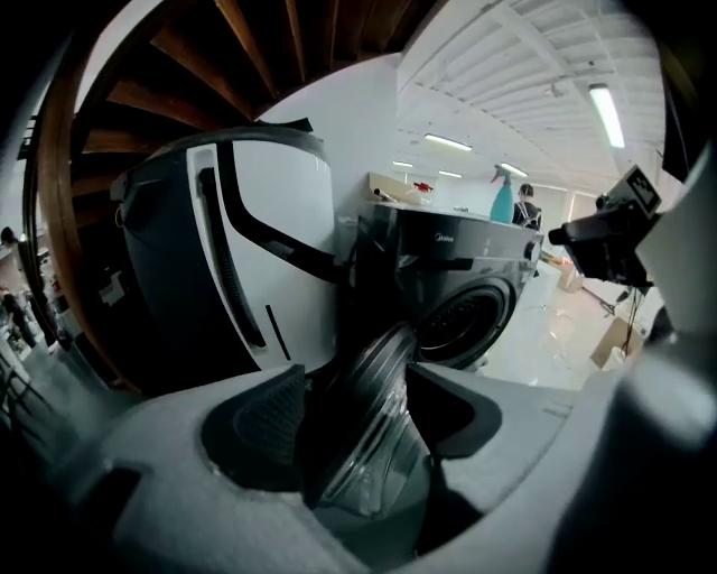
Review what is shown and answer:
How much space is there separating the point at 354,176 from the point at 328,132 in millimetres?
473

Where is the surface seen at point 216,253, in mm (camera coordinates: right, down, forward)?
(-338, -71, 335)

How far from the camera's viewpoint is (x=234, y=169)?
0.283 m

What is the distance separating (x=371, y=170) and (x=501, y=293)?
1579mm

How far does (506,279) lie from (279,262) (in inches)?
26.19

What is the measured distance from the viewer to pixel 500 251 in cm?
37.0

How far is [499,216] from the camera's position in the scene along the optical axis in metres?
0.460

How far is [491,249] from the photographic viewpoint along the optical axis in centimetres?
36.1

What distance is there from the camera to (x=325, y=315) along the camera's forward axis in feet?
1.900

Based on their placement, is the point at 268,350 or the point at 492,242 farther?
the point at 268,350

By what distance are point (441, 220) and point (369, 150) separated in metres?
1.575

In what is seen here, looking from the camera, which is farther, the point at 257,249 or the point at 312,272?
the point at 312,272

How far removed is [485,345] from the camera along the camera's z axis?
0.614 meters

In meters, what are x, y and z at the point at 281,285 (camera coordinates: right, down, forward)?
(-0.208, 0.005, 0.440)

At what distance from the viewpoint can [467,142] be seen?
2910 millimetres

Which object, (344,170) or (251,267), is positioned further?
(344,170)

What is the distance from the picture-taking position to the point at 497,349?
4.325 feet
